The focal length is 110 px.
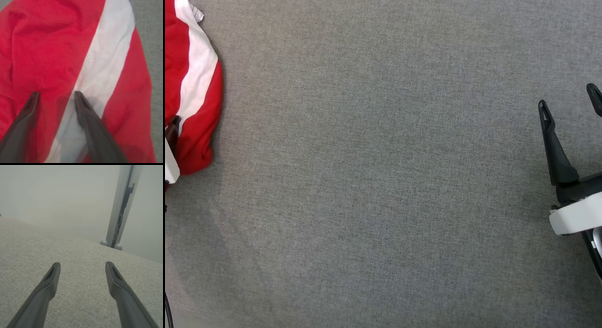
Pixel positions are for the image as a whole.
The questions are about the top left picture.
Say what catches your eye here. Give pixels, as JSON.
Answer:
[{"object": "garment", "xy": [41, 51]}]

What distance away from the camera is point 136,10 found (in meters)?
0.15

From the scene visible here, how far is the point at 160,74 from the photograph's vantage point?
0.410 ft

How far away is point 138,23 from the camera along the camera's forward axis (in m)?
0.14

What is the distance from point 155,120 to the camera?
0.11 m

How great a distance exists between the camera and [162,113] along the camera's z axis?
115mm

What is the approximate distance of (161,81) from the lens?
0.403ft

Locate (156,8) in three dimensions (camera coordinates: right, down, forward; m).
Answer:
(0.090, -0.088, 0.151)

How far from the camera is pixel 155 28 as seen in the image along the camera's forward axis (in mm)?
141

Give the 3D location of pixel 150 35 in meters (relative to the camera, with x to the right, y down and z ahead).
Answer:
(0.075, -0.050, 0.138)

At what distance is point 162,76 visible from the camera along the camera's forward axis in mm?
124
